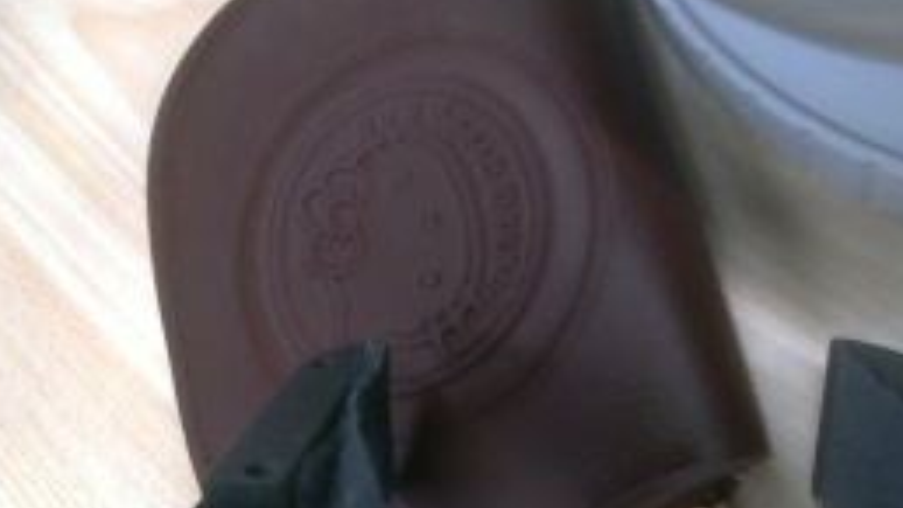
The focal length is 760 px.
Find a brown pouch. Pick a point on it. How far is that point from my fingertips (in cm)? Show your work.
Where the fingertips would meet: pixel (597, 383), depth ≈ 11.2 cm
Brown pouch: pixel (418, 194), depth ≈ 10.1 cm
Ahead = object depth − fingertip depth = 10.1 − 11.2 = -1.1 cm
Right of the fingertips ≈ -2.5 cm
Down from the fingertips ≈ -2.6 cm
Total distance = √(ahead² + right² + down²) = √((-1.1)² + (-2.5)² + (-2.6)²) = 3.8 cm
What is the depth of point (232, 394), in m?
0.114
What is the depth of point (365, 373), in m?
0.089
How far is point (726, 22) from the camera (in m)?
0.113
